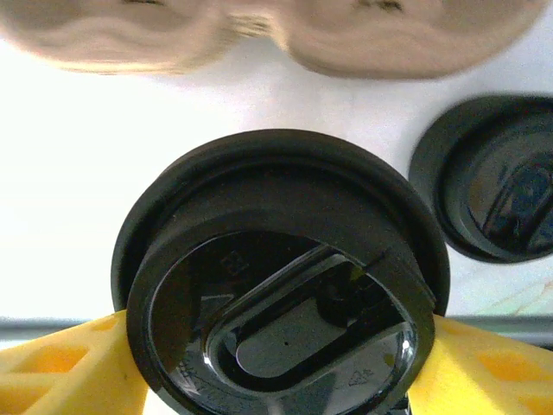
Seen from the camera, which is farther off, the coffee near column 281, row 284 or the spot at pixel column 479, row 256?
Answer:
the spot at pixel column 479, row 256
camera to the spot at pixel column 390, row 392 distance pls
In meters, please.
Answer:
approximately 0.081 m
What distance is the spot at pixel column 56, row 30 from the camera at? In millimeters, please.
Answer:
approximately 128 mm
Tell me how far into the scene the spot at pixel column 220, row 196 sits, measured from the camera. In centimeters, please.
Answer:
approximately 7.4 cm
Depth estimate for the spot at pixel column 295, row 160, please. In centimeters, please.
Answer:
approximately 8.1 cm
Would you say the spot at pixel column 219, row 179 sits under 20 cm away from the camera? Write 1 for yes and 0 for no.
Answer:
1
